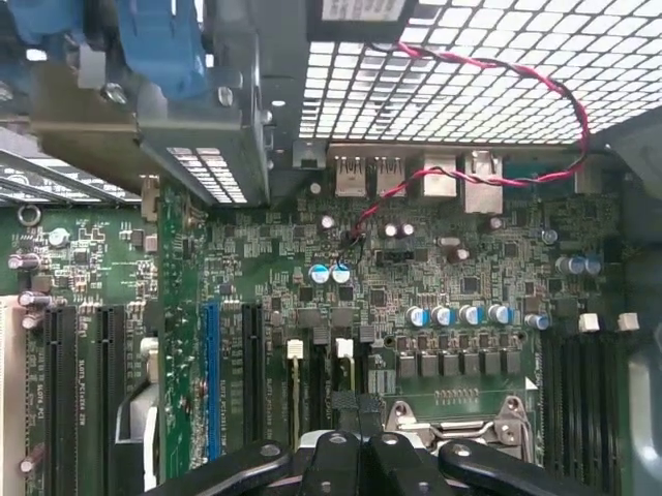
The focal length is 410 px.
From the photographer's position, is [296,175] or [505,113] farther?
[296,175]

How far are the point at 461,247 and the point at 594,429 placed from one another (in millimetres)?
113

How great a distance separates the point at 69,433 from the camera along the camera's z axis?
173 mm

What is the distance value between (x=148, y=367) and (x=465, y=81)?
12.4cm

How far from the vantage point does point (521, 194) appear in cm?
20.3

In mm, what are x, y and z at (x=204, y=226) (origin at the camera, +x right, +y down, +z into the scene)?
(-51, -11, 168)

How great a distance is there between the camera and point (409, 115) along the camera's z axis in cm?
13.0

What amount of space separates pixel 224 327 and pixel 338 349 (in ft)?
0.172

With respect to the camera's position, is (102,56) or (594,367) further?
(594,367)

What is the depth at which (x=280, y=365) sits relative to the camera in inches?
7.36

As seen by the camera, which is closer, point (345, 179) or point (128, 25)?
point (128, 25)

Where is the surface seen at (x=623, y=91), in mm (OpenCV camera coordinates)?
(83, -46, 114)

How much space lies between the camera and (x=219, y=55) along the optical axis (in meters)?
0.077

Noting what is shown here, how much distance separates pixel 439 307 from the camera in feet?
0.638

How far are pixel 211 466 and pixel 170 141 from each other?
0.243 ft

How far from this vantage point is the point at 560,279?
20.3 cm

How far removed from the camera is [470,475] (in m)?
0.098
